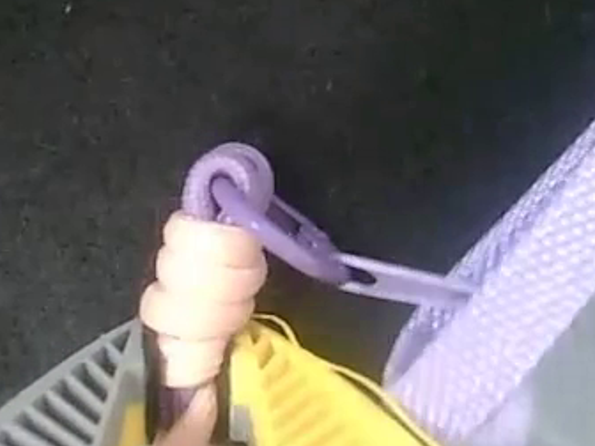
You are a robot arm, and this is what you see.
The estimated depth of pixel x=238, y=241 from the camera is 12.0 centimeters.
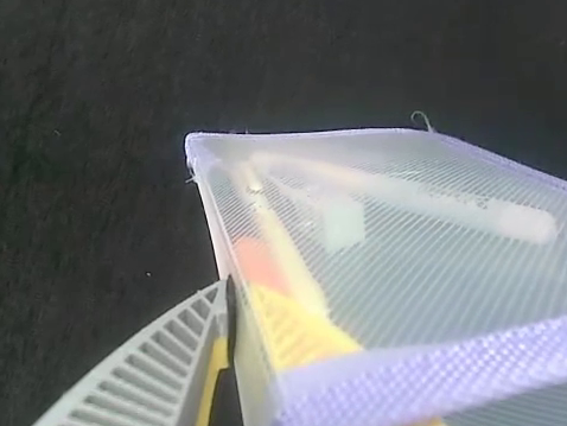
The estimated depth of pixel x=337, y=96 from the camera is 24.6 centimeters.
